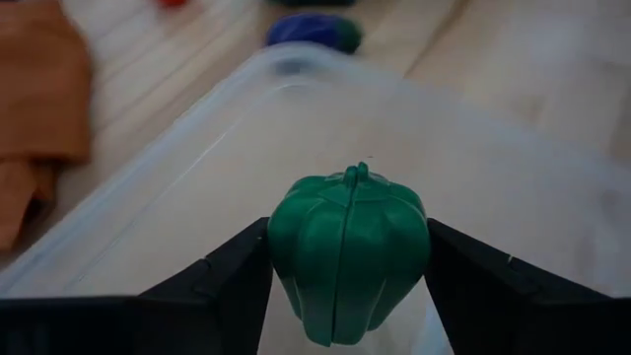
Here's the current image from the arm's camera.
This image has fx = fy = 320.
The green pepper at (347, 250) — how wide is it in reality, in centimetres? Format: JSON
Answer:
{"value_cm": 4.4}
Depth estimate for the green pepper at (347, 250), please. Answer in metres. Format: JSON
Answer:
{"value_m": 0.078}
